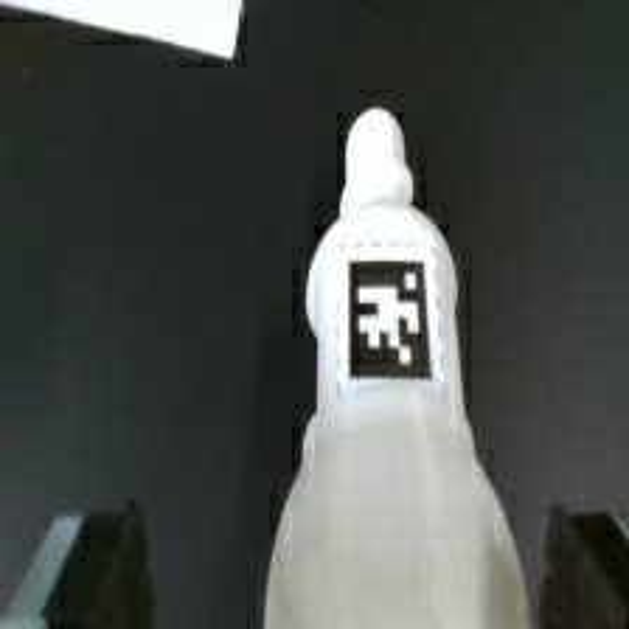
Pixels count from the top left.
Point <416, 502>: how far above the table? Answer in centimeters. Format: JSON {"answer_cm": 5.7}
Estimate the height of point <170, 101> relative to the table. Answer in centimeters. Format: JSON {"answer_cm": 0.0}
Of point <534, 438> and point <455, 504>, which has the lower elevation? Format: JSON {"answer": "point <534, 438>"}
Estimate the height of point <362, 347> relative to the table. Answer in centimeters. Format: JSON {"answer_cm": 4.6}
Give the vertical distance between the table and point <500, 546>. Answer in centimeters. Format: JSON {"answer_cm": 5.3}
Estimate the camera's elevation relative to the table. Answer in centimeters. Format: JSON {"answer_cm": 14.4}
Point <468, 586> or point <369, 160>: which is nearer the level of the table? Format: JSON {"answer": "point <369, 160>"}
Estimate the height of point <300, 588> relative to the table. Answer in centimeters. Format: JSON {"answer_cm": 5.3}
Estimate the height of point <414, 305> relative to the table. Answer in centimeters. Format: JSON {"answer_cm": 4.5}
